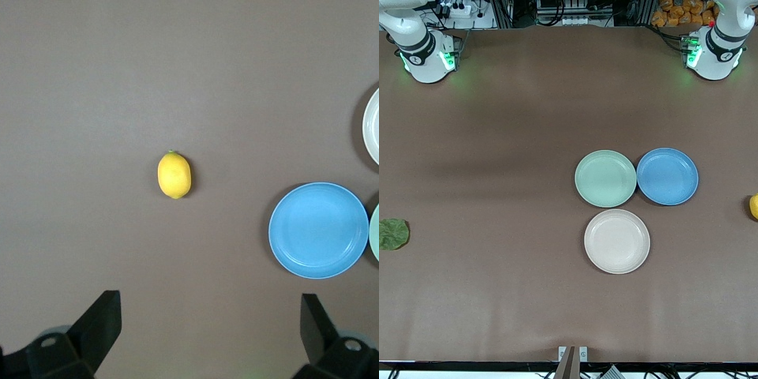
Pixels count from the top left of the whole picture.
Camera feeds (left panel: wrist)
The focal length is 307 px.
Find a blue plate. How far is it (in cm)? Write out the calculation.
Position in the image: (319, 230)
Opposite edges: (268, 230), (368, 230)
Size in the image = 368 - 268 = 100 px
Actual size ~ 19.7 cm
Depth = focal length * actual size / size in the image = 307 * 19.7 / 100 = 60.5 cm
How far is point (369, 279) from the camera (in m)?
0.641
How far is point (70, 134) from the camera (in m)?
0.614
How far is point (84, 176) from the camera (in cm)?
62.7
